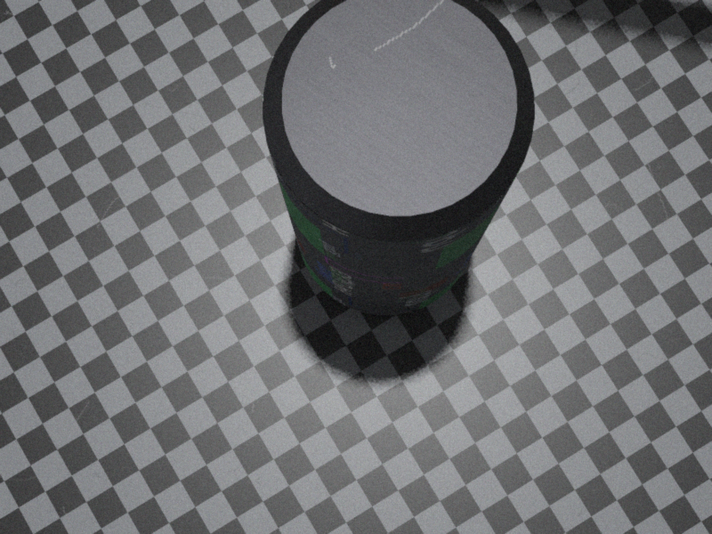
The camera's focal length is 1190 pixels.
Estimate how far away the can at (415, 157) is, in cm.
23.0
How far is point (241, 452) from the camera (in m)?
0.35
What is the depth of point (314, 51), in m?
0.23
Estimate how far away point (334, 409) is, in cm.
35.0
